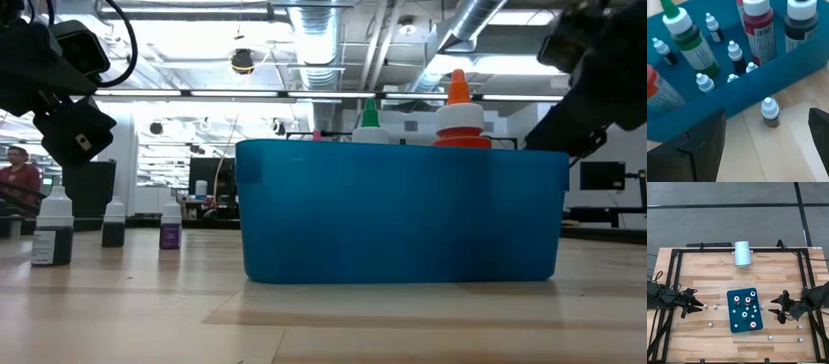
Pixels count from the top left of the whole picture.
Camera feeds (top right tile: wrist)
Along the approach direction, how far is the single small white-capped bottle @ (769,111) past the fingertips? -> Around 2.3 in to go.
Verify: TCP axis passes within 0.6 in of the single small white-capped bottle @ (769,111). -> no
